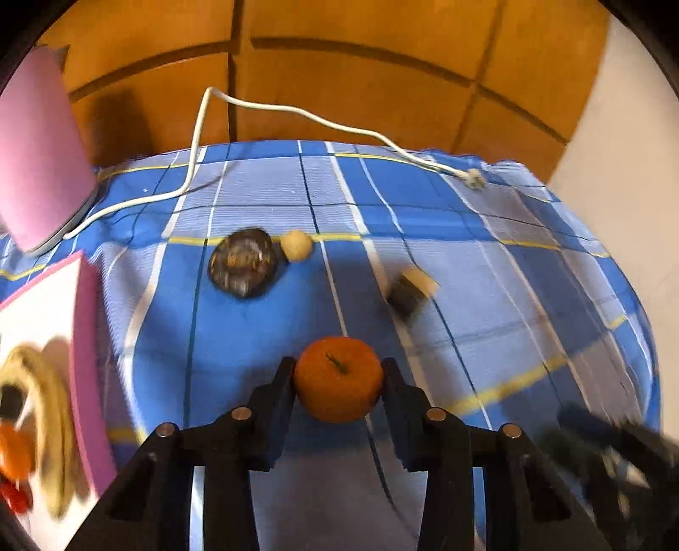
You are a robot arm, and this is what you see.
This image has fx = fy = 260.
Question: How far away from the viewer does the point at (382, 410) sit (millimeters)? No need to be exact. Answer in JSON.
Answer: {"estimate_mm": 135}

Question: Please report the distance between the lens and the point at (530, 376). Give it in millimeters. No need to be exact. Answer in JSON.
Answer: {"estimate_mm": 160}

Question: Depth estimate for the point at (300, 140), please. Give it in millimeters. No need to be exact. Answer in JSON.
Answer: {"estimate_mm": 339}

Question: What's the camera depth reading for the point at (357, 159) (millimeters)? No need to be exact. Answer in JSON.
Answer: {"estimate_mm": 302}

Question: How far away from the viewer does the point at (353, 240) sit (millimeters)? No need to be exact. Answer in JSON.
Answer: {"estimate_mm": 215}

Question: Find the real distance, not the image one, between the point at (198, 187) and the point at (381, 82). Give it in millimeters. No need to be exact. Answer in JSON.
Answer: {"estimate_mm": 297}

